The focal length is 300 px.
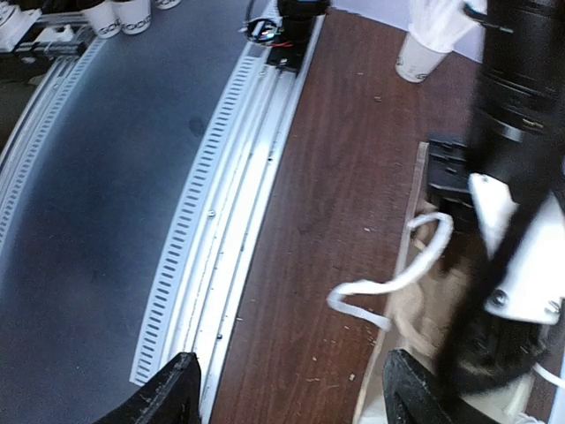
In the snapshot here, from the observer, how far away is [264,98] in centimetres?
49.5

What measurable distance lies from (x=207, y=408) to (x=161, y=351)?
0.347 feet

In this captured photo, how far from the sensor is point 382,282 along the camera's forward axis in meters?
0.425

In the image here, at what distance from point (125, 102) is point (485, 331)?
1.919ft

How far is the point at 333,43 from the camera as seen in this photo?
0.553 meters

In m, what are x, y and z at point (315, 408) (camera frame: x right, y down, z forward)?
(0.041, 0.285, 0.364)

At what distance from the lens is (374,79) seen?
53.4 centimetres

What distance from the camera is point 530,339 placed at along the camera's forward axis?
0.292 feet

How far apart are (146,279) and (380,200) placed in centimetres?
37.6

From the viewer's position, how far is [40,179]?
0.416m

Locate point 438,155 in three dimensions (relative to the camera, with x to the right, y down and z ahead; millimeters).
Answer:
(91, -33, 164)

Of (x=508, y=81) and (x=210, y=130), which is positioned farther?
(x=210, y=130)

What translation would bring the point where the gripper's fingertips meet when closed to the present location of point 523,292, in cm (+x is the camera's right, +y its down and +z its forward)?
(9.7, -2.0, 0.3)

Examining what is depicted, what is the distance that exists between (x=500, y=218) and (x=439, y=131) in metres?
0.470

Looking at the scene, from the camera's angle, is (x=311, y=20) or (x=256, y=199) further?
(x=311, y=20)

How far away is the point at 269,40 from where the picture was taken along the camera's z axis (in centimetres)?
53.0

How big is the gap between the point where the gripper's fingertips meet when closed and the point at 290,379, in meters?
0.337

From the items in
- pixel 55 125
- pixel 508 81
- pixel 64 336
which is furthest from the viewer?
pixel 55 125

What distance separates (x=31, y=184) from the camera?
412mm

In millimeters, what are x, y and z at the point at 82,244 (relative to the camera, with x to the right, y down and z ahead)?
(-323, 54, 396)

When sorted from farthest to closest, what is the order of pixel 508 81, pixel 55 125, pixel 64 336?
pixel 55 125 → pixel 64 336 → pixel 508 81

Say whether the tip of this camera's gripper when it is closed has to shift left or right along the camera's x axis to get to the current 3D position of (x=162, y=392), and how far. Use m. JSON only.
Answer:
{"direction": "left", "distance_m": 0.036}

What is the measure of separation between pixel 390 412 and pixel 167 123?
0.499 metres

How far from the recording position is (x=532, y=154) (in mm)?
111

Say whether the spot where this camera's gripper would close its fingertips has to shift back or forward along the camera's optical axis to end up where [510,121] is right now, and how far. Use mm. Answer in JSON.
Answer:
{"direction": "forward", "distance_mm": 19}

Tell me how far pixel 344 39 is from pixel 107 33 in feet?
1.727

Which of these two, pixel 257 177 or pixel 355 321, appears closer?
pixel 355 321
